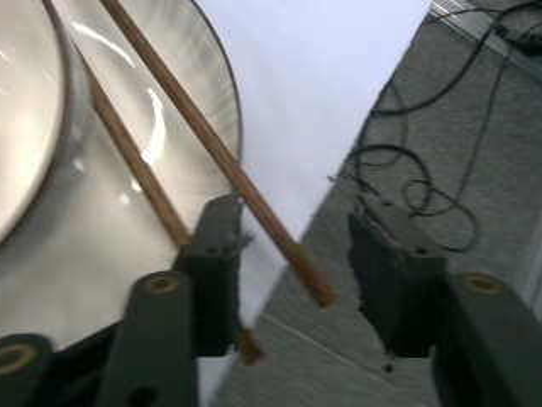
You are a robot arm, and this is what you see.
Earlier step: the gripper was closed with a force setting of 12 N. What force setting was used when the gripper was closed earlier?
12 N.

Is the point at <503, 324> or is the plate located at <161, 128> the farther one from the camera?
the plate located at <161, 128>

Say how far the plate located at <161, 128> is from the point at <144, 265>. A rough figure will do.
6 cm

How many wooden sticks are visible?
Two wooden sticks.

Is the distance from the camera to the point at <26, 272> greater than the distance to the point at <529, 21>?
no

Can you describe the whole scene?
A dark gripper is open near the edge of a white surface, with two brown wooden sticks between or near its jaws. Pale, shiny dishware with a dark rim sits on the left. On the right, black cables lie on a grey floor.

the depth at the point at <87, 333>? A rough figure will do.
13 cm

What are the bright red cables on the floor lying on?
The cables are black, not red; they lie on a grey floor.

